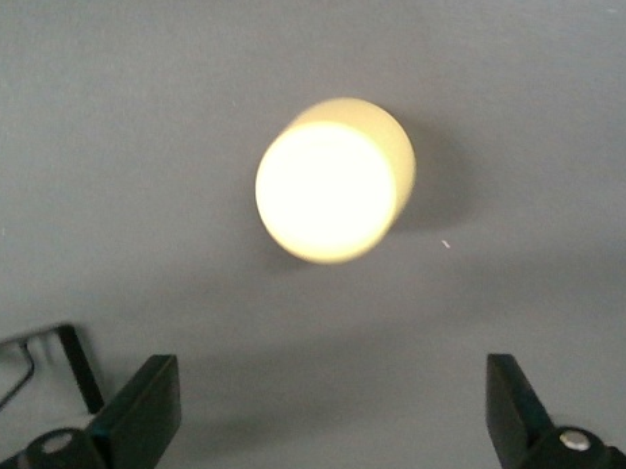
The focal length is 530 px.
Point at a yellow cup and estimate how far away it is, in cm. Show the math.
Position in the image: (335, 173)
Edge pixels: (284, 130), (386, 231)
Span in pixels = √((386 − 284)² + (231 − 130)²) = 144 px
Physical span ≈ 5.8 cm
Distance = focal length × physical span ÷ span in pixels = 530 × 5.8 ÷ 144 = 21.3 cm
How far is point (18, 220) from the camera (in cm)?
30.4
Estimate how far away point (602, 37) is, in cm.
27.6
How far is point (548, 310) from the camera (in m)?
0.300
